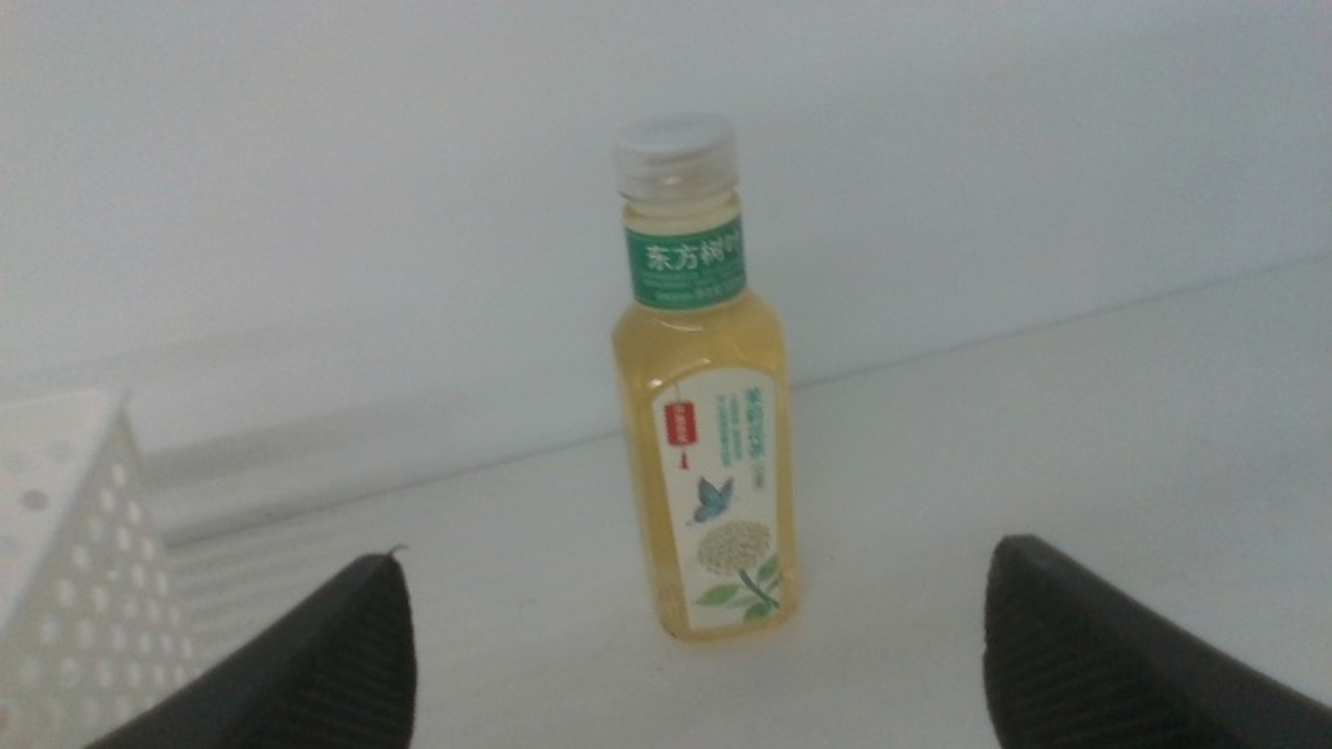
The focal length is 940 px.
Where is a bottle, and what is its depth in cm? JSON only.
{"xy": [706, 419], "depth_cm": 33.6}
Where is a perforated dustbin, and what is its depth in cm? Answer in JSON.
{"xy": [63, 562], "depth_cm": 28.4}
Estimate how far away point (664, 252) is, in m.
0.313
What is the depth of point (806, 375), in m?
0.558
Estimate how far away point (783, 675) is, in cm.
37.0
